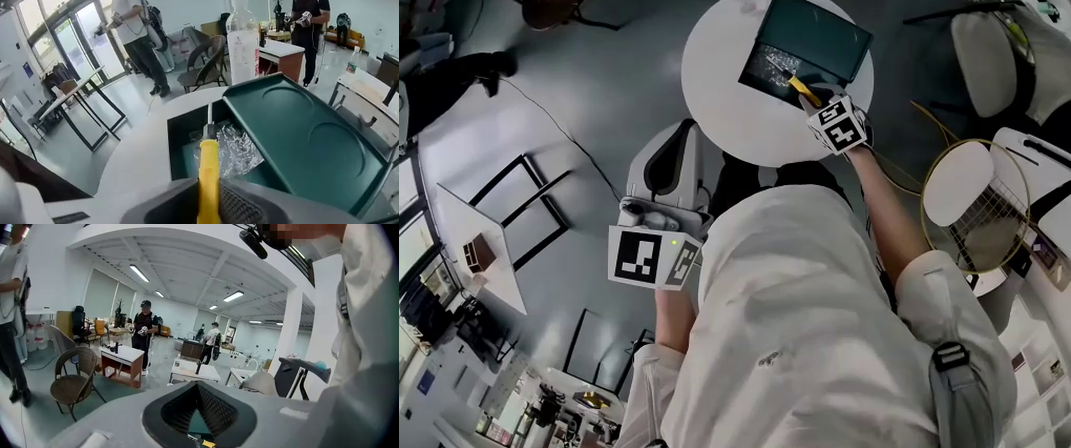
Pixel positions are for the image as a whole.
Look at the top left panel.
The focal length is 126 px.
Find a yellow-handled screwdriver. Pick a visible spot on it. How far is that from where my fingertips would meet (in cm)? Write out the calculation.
Where the fingertips would meet: at (203, 177), depth ≈ 10.7 cm
Yellow-handled screwdriver: at (208, 192), depth ≈ 9.5 cm
Forward = object depth − fingertip depth = 9.5 − 10.7 = -1.2 cm
Right of the fingertips ≈ 0.5 cm
Down from the fingertips ≈ 0.7 cm
Total distance = √(forward² + right² + down²) = √((-1.2)² + 0.5² + 0.7²) = 1.5 cm
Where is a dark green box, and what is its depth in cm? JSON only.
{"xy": [314, 132], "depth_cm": 14.3}
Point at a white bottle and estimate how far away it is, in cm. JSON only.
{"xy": [241, 42], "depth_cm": 21.2}
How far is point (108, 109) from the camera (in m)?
2.08
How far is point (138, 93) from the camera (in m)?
2.35
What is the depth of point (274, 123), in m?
0.17
